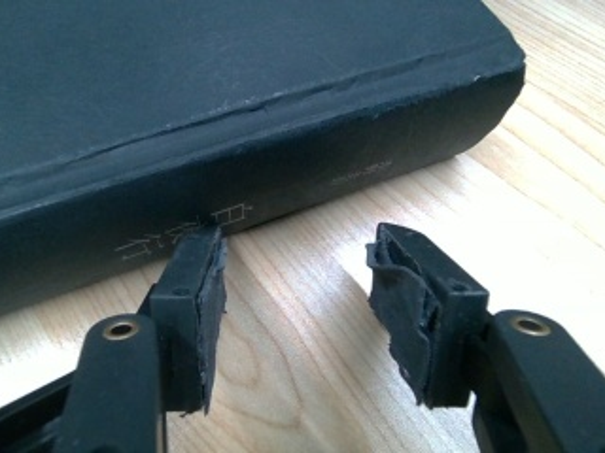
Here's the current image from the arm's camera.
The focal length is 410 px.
Find the depth of the spot at pixel (131, 121). [cm]
Answer: 7.3 centimeters
Report the depth value at the black book at (150, 123). [cm]
Answer: 7.4 centimeters
Of the spot at pixel (44, 134) and the spot at pixel (373, 189), which one is farther from the camera?
Answer: the spot at pixel (373, 189)
Now determine: the spot at pixel (424, 134) or the spot at pixel (414, 276), which is farther from the camera?
Answer: the spot at pixel (424, 134)
Estimate the camera's range to the spot at pixel (33, 51). [cm]
Answer: 7.7 centimeters
please estimate depth for the spot at pixel (437, 87)
[cm]
Answer: 8.8 centimeters
I'm wondering how far the spot at pixel (424, 134) is from the black book at (150, 123). [cm]
Answer: 6.2 centimeters
